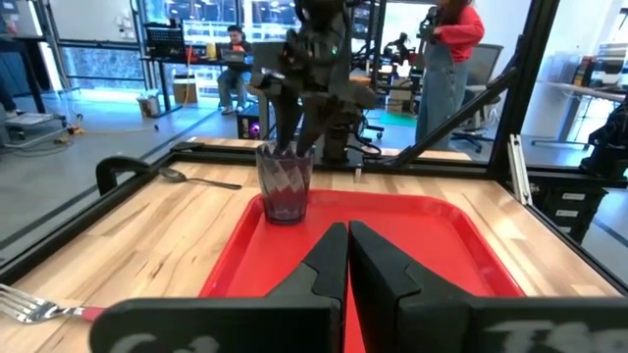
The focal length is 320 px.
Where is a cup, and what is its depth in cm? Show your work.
Pixel: (286, 181)
Edges: (259, 181), (309, 186)
Span in pixels = √((309 − 259)² + (186 − 181)²) = 50 px
True span ≈ 7.5 cm
Distance from the camera = focal length × true span / span in pixels = 320 × 7.5 / 50 = 48.0 cm
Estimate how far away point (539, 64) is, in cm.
61.9
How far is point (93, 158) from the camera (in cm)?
284.6
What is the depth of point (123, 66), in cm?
418.8
